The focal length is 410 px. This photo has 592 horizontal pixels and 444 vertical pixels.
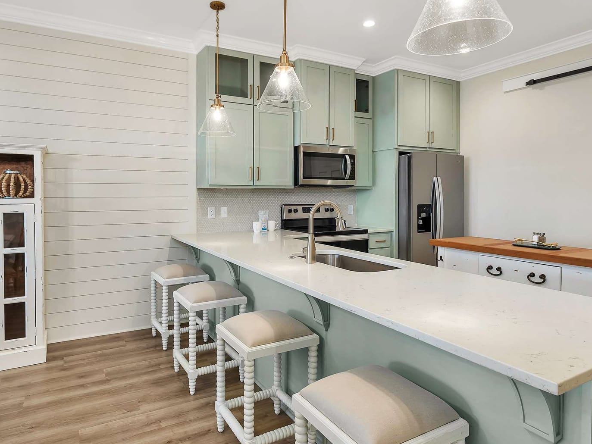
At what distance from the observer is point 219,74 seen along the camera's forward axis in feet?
12.6

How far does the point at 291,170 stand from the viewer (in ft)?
13.5

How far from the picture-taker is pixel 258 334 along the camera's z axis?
1825 millimetres

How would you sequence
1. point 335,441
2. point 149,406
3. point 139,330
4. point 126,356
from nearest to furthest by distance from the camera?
point 335,441, point 149,406, point 126,356, point 139,330

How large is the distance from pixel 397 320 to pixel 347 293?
1.06 feet

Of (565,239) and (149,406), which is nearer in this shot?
(149,406)

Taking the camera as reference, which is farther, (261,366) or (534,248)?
(534,248)

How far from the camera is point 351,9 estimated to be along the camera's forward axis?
128 inches

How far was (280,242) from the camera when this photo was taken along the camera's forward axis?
3172 millimetres

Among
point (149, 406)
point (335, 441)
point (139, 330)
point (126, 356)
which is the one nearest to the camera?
point (335, 441)

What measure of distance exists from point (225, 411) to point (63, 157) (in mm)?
2507

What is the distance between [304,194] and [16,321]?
2.89 meters

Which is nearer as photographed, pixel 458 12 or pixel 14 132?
pixel 458 12

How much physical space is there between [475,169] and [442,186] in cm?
54

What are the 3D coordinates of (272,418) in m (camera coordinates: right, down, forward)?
(-0.13, 1.10, 2.25)

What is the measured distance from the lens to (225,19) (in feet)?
11.0

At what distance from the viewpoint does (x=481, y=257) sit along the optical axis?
351cm

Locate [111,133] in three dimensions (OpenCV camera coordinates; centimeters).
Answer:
(-161, -76, 348)

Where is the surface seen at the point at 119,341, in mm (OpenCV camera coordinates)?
(-1514, 1024, 3374)

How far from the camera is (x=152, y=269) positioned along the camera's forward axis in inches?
146

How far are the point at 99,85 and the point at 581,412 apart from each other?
12.3 ft

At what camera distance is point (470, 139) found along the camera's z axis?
4.85 meters

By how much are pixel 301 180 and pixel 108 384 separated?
248 centimetres
